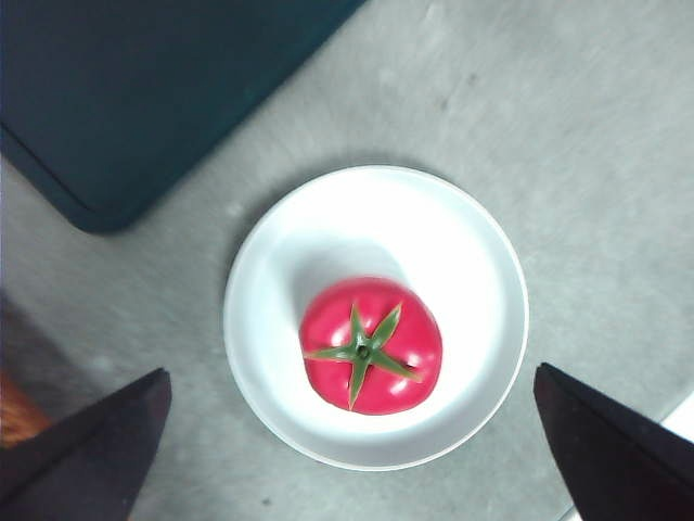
Of the tomato near (x=370, y=337) and the plate near (x=396, y=223), the more compact one in real life is the tomato.
The vertical direction in the picture that takes the tomato near (x=370, y=337) to the plate near (x=396, y=223) is up.
